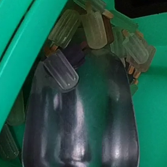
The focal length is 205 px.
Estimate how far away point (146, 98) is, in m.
0.161
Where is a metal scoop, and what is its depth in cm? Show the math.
Position in the image: (79, 144)
Endpoints: (22, 161), (137, 141)
Size in pixels = sqrt((137 - 22)^2 + (161 - 141)^2) = 117 px
True size: about 5.7 cm
Distance from the camera = focal length * true size / size in pixels = 205 * 5.7 / 117 = 10.0 cm
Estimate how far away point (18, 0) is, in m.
0.064
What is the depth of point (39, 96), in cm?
10.8
